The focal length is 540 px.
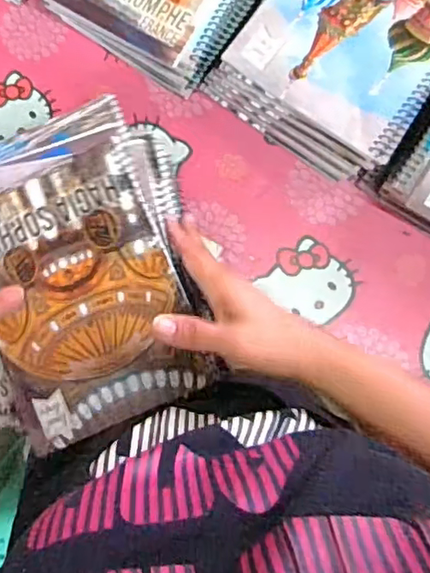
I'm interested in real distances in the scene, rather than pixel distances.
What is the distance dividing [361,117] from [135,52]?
0.645 feet

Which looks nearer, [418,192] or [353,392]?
[353,392]

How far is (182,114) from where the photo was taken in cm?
50.2

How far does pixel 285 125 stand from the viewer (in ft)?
1.573

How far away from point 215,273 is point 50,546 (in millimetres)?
204

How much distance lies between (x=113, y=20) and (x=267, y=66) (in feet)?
0.450

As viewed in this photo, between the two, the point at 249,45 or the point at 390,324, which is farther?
the point at 390,324

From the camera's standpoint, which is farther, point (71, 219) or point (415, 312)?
point (415, 312)

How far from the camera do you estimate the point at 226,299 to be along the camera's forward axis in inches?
15.02

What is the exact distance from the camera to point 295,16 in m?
0.444

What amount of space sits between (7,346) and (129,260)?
4.50 inches

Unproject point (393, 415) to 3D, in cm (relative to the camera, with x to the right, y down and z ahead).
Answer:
(10.5, 7.5, 37.6)

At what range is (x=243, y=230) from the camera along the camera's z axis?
0.509 metres

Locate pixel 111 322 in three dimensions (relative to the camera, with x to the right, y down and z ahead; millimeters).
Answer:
(-80, 25, 409)

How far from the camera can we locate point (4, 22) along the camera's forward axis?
48.0cm

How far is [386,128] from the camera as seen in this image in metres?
0.452

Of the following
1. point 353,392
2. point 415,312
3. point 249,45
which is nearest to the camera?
point 353,392

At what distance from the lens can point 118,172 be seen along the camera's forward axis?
1.310 ft

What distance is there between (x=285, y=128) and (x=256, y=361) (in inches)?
8.68

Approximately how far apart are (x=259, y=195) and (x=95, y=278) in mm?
184

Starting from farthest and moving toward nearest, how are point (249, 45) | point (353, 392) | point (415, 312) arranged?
point (415, 312) > point (249, 45) > point (353, 392)

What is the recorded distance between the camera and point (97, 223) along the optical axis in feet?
1.322

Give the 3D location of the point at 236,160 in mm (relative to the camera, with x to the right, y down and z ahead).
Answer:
(18, -120, 509)
